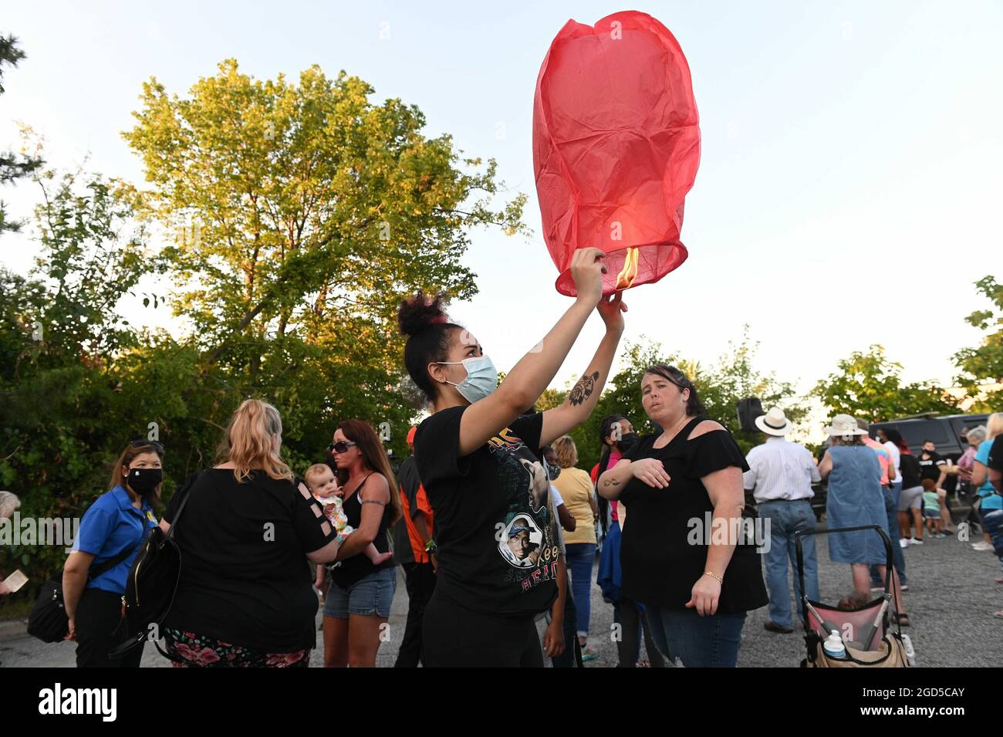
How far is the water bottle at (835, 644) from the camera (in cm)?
359.4
